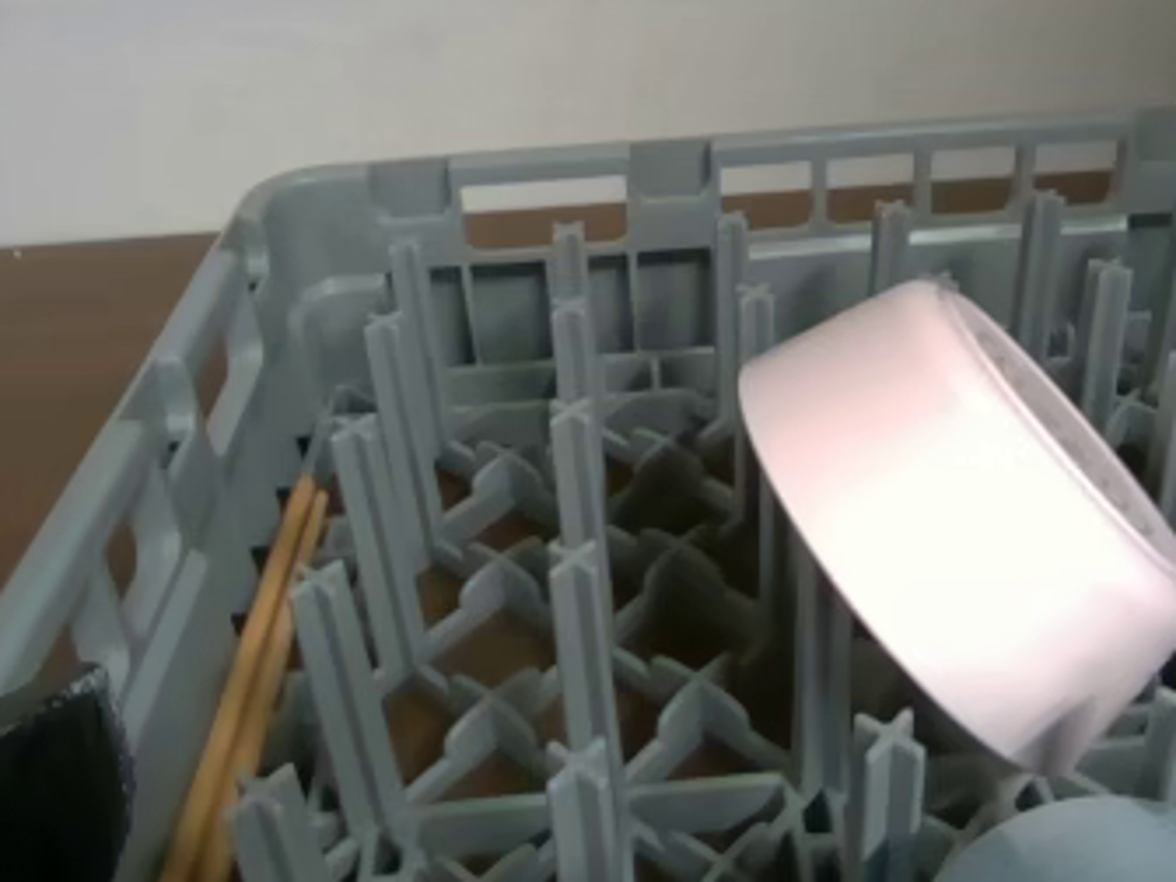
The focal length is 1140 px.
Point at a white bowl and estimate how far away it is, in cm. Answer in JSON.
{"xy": [992, 540], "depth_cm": 22.0}
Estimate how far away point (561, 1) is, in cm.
58.3
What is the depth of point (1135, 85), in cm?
62.7
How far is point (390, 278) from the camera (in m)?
0.419
